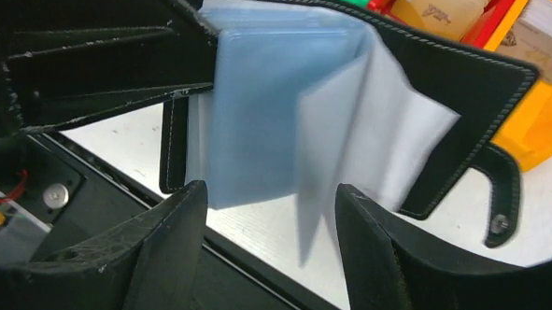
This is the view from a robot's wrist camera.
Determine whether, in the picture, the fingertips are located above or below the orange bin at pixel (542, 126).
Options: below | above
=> below
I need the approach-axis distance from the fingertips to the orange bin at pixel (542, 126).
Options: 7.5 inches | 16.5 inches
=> 7.5 inches
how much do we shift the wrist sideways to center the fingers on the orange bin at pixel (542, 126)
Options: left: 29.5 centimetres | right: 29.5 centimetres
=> right: 29.5 centimetres
